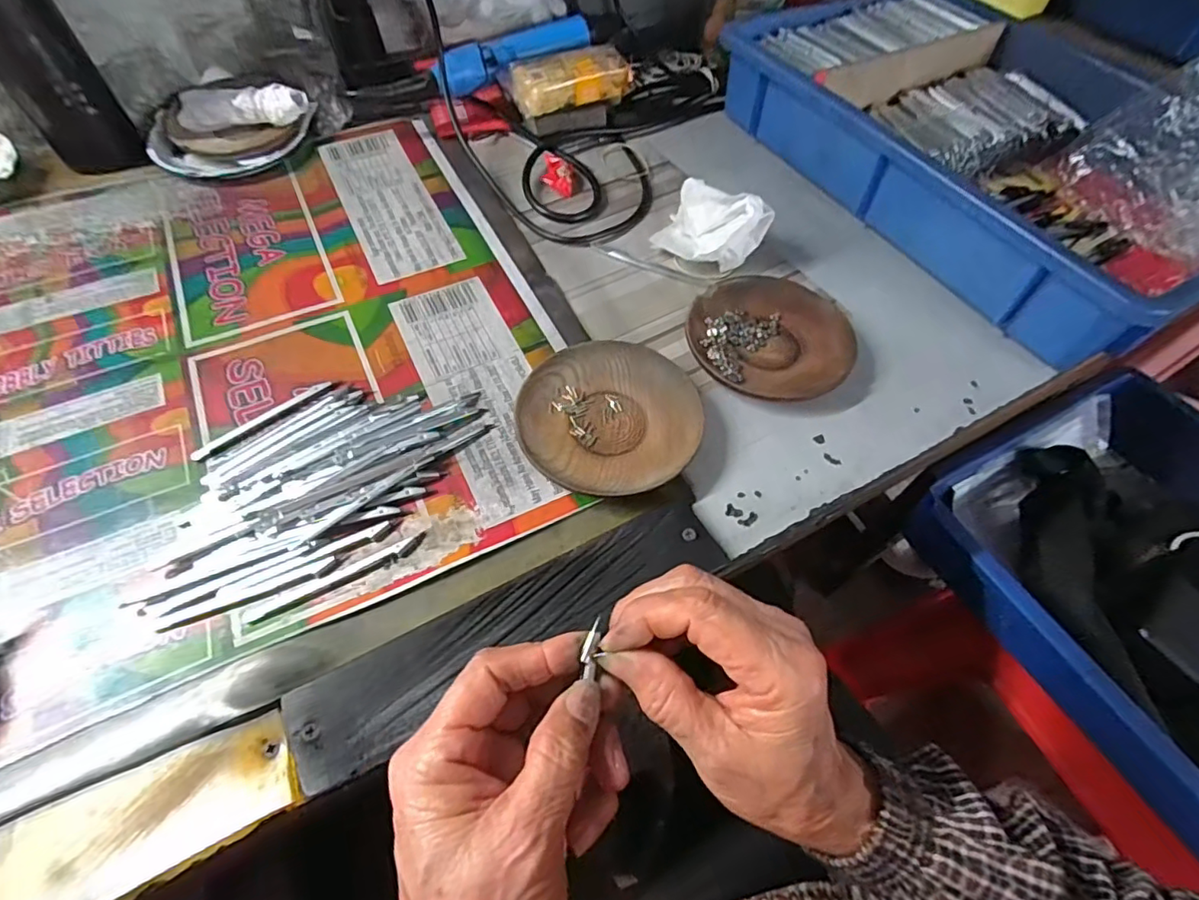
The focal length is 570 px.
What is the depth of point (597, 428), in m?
0.35
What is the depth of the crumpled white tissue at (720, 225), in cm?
45.5
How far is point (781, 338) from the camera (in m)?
0.40
